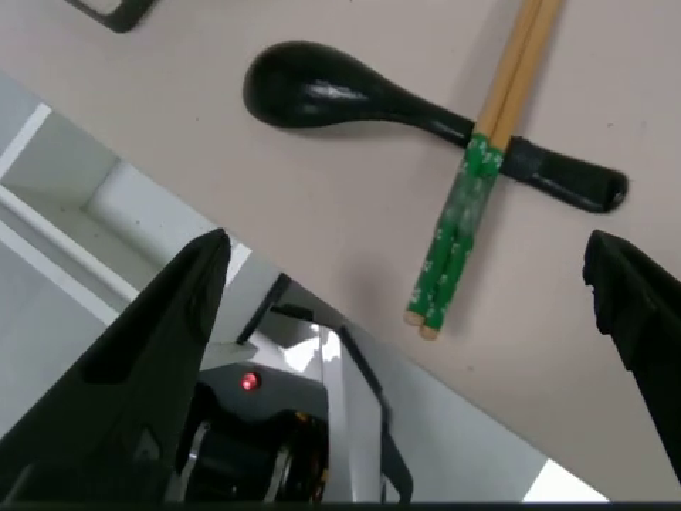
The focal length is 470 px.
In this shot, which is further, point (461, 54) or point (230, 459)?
point (230, 459)

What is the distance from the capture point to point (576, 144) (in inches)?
7.79

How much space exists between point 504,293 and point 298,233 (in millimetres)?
95

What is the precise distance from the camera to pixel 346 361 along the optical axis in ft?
2.460

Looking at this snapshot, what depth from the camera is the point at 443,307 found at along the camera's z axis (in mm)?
165

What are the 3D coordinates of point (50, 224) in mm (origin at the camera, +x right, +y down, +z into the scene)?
(-336, -35, 562)

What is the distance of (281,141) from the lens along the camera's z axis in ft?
0.720

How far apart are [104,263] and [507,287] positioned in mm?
496

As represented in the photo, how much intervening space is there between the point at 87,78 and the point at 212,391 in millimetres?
642

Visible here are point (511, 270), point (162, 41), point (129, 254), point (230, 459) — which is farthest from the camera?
point (230, 459)

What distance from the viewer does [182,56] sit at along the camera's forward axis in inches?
9.22

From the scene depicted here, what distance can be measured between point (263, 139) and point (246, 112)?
0.054 feet

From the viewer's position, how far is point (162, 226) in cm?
68.3

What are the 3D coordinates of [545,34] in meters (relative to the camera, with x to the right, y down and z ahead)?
(0.088, -0.095, 0.192)

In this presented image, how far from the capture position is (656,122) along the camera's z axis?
0.194 meters

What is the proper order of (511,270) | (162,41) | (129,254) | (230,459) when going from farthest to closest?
(230,459) > (129,254) > (162,41) > (511,270)

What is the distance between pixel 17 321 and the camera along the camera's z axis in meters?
1.132

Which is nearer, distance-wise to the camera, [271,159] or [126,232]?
[271,159]

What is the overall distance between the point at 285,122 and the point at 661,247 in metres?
0.173

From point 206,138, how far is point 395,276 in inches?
4.39

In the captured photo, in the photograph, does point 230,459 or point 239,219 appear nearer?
point 239,219

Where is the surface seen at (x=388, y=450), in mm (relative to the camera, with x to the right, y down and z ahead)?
(81, 333, 782)

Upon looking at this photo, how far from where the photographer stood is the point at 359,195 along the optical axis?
21.0 centimetres
